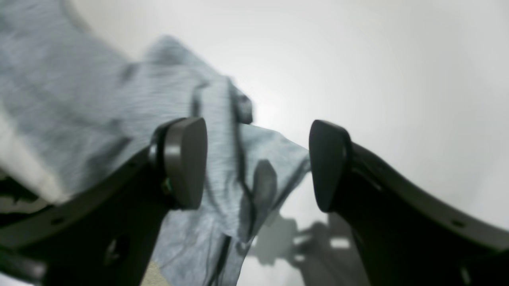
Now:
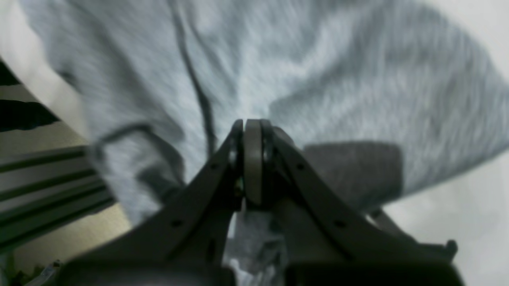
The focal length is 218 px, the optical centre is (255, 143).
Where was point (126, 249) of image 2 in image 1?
on the gripper
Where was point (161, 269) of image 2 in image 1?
on the gripper
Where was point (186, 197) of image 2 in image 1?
on the gripper
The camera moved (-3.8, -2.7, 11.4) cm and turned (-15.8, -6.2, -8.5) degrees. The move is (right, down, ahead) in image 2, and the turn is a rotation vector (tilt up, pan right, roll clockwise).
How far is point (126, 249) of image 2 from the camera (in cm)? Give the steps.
Same point in image 1: it moves with the camera, so can't triangulate
Depth by eye ≈ 4.8 cm
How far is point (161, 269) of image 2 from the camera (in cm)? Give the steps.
Same point in image 1: it moves with the camera, so can't triangulate
Depth by eye ≈ 3.6 cm
